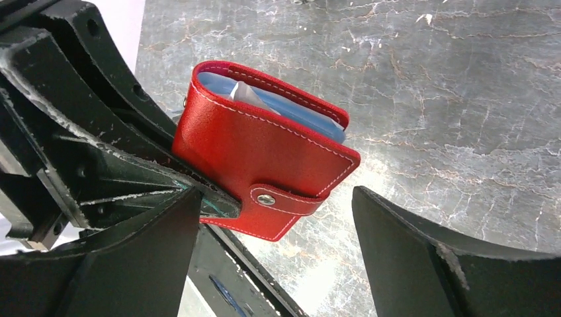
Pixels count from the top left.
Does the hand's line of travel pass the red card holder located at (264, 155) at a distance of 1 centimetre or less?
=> No.
